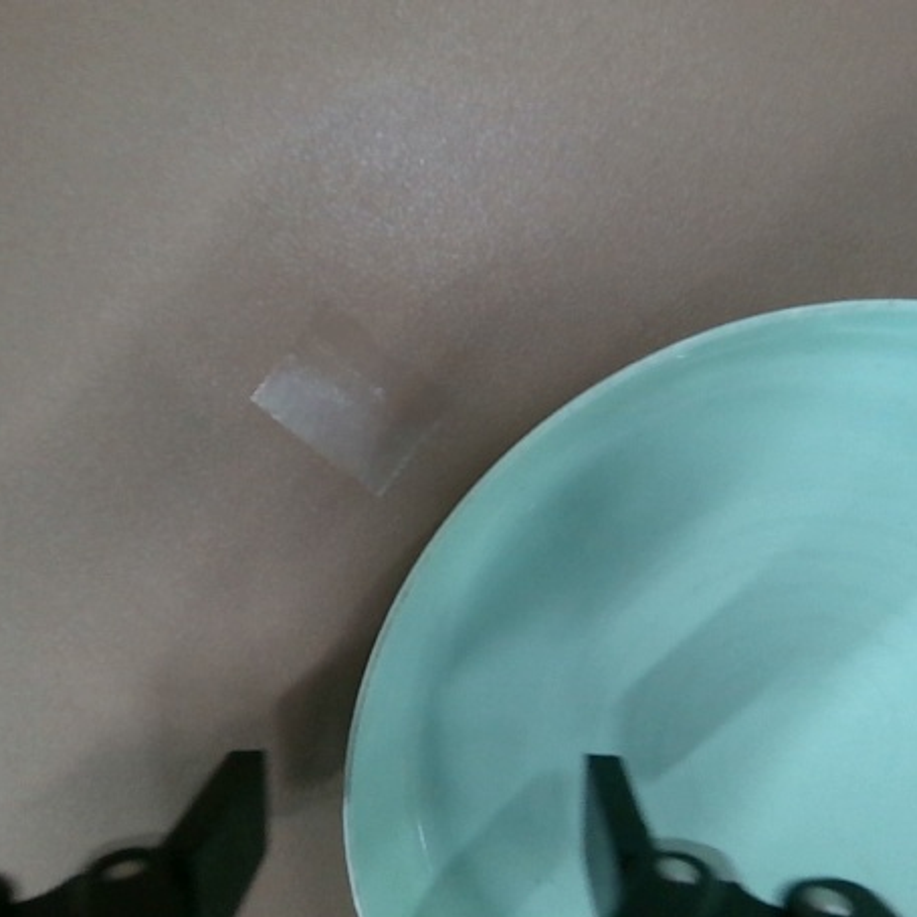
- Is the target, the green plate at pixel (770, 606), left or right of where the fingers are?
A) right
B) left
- A
